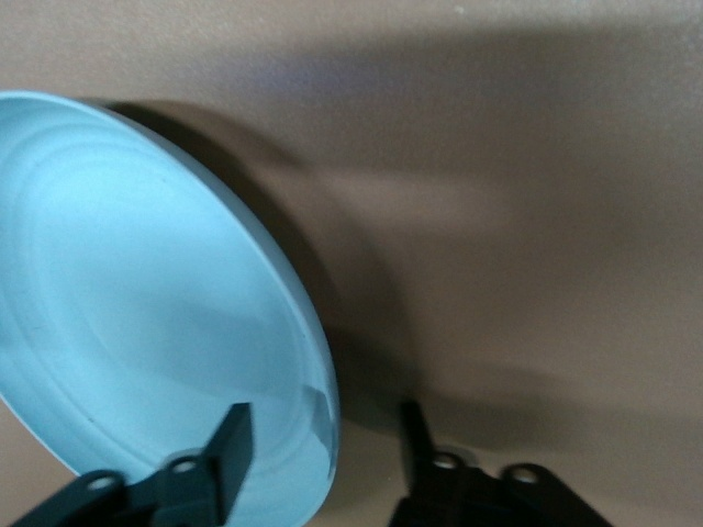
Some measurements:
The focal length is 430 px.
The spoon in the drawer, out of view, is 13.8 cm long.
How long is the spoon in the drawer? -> 13.8 cm
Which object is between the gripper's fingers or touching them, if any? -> The edge of the plate
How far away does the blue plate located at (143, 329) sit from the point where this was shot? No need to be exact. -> 196 mm.
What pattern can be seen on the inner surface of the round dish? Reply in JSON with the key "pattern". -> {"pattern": "concentric rings"}
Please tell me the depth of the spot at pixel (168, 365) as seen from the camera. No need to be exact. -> 200 mm.
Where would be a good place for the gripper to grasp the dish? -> By its rim
